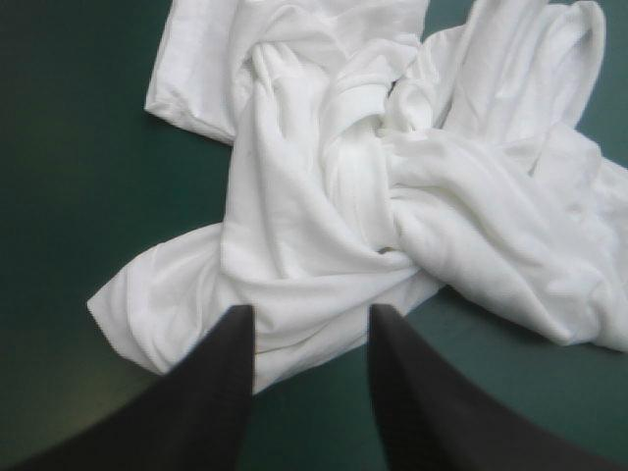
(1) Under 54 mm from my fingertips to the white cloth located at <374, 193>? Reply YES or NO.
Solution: NO
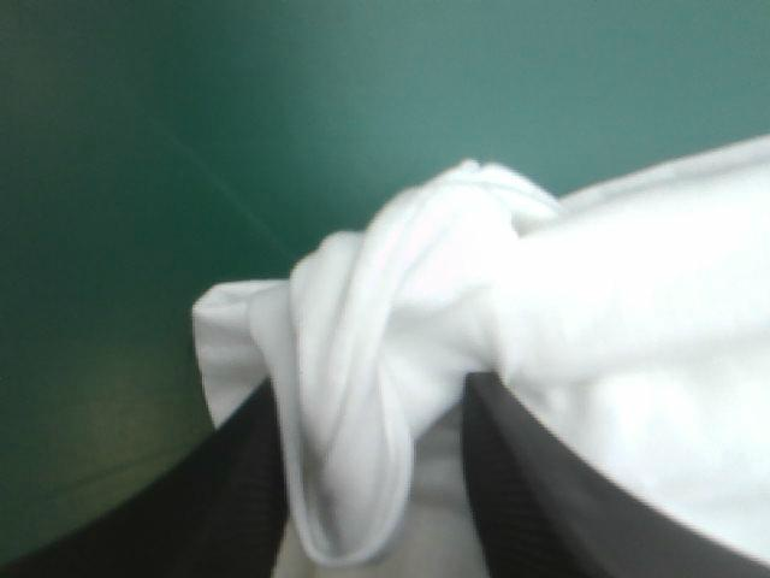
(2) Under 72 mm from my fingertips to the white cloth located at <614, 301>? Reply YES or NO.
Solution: YES
